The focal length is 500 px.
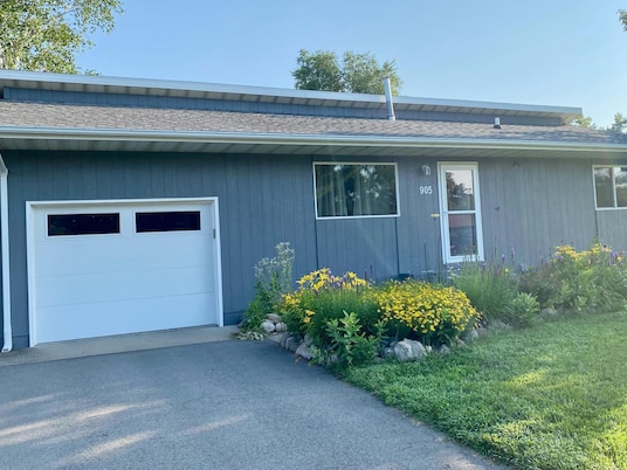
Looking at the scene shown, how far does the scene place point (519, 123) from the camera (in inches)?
473

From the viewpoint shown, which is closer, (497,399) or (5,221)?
(497,399)

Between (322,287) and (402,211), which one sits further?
(402,211)

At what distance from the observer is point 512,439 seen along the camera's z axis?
3.09 metres

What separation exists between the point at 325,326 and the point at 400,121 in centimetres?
634

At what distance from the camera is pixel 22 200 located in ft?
22.5

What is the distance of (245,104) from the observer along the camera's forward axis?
9.78m

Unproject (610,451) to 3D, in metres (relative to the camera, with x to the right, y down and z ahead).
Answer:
(1.69, 1.24, 2.81)

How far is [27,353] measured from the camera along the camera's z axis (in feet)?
21.1

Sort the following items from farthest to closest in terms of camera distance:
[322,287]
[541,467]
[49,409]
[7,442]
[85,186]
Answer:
[85,186] > [322,287] > [49,409] > [7,442] > [541,467]

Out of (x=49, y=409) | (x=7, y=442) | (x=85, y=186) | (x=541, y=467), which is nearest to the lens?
(x=541, y=467)

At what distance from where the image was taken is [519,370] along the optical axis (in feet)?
14.6

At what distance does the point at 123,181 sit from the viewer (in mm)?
7303

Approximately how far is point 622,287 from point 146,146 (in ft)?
23.3

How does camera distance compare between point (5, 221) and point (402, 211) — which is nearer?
point (5, 221)

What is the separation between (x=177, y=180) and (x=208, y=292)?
179cm

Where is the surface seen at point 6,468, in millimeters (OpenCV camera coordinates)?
(-1924, 1463, 3240)

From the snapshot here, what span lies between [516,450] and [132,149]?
628cm

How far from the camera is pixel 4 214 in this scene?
22.1ft

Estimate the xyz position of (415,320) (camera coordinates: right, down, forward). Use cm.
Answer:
(108, 91, 524)

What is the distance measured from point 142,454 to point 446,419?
81.2 inches

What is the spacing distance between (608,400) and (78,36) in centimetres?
1541

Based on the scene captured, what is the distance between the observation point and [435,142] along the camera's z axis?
812 centimetres
